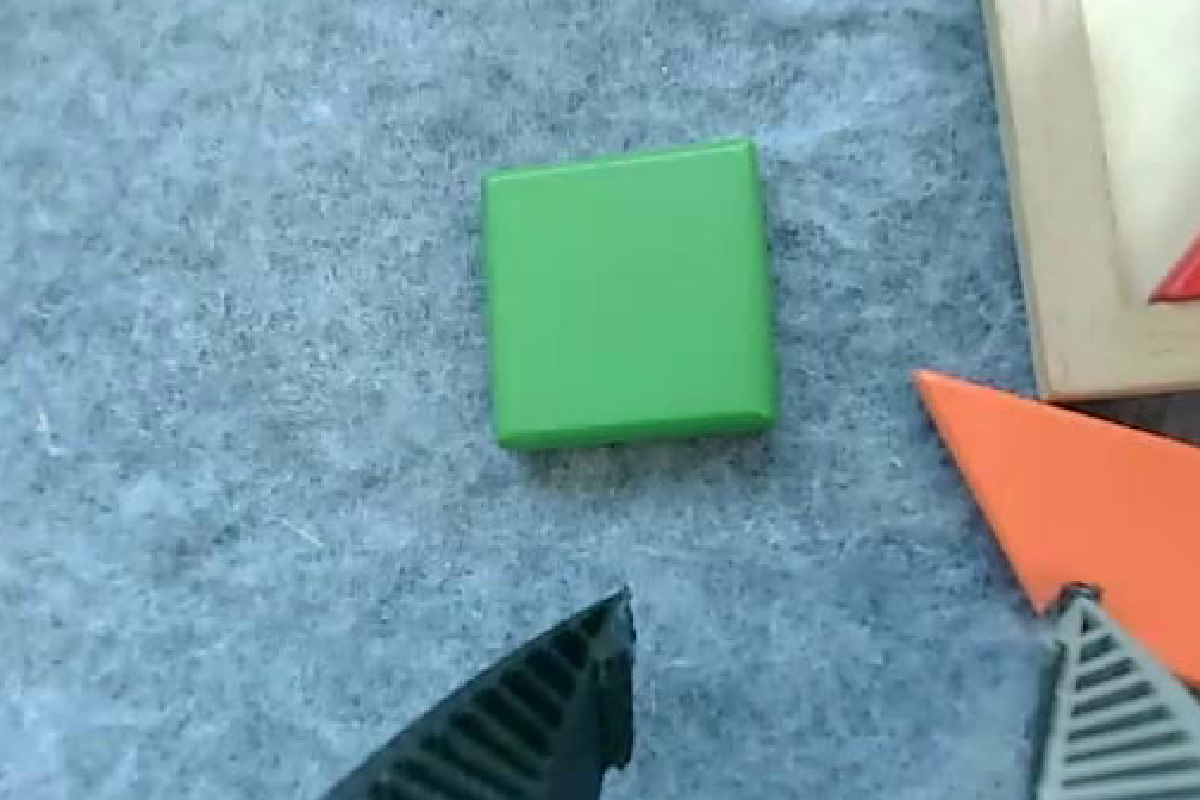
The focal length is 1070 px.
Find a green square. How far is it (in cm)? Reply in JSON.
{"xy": [627, 291], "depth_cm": 12.9}
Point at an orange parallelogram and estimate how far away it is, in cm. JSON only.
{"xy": [1196, 560], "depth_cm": 11.7}
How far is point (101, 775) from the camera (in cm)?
14.2
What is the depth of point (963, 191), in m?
0.134
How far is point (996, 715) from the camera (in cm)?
12.8
